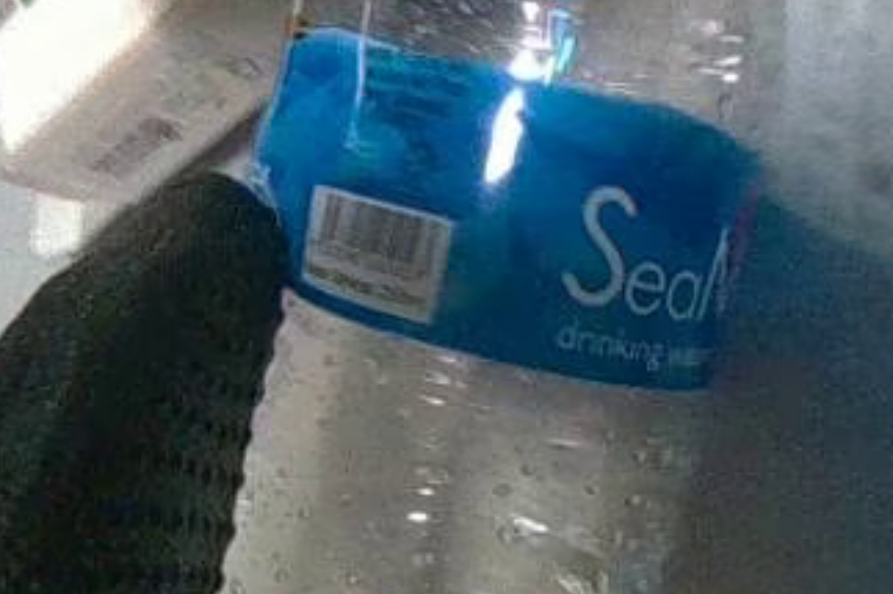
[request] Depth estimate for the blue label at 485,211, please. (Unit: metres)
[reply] 0.095 m
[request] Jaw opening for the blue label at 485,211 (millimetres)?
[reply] 23 mm
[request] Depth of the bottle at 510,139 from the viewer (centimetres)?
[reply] 9.5 cm
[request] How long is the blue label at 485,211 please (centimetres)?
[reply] 4.4 cm
